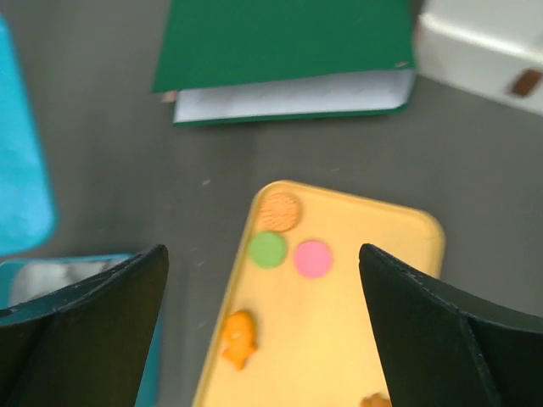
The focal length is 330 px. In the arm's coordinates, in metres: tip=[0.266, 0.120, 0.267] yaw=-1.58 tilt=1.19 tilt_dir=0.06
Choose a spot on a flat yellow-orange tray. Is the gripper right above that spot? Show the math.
Flat yellow-orange tray: at (339, 340)
Where the gripper would land: (300, 288)
Offset right in the picture ≈ 0.043 m
Offset up in the picture ≈ -0.057 m
Picture right, in the arm's axes = (cos(yaw), sin(yaw)) = (cos(-1.58), sin(-1.58)) = (-0.009, -1.000)
Picture up, in the arm's axes = (-sin(yaw), cos(yaw)) = (1.000, -0.009)
Move = offset right × picture right + offset up × picture up = 0.043 × (-0.009, -1.000) + (-0.057) × (1.000, -0.009) = (-0.057, -0.042) m
Target = tip + move = (0.266, 0.120) + (-0.057, -0.042) = (0.209, 0.078) m
Distance to move = √((-0.057)² + (-0.042)²) = 0.071 m
Lined up (within 0.02 m)? 0.071 ≥ 0.02, so no
